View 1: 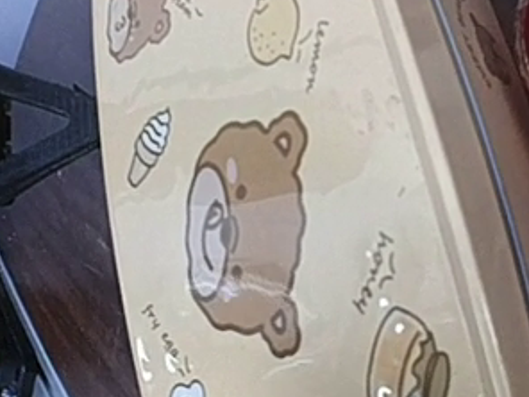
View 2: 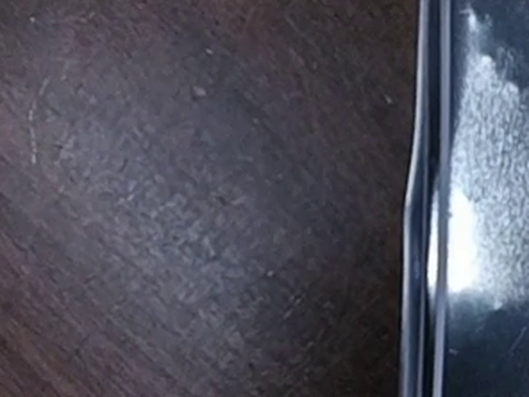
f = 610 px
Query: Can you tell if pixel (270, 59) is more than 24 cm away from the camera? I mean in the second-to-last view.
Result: No.
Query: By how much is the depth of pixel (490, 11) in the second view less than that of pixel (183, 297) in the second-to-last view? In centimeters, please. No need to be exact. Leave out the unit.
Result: 5
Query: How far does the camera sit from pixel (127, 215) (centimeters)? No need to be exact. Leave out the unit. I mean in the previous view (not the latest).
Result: 18
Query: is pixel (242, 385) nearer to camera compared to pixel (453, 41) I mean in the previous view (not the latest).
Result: No.
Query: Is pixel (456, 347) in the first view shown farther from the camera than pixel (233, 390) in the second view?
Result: No.
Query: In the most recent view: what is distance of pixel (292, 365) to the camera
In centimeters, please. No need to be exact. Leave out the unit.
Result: 12
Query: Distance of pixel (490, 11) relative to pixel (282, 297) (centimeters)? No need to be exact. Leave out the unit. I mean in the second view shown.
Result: 7
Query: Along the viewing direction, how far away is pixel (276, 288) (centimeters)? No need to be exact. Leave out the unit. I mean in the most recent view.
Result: 12
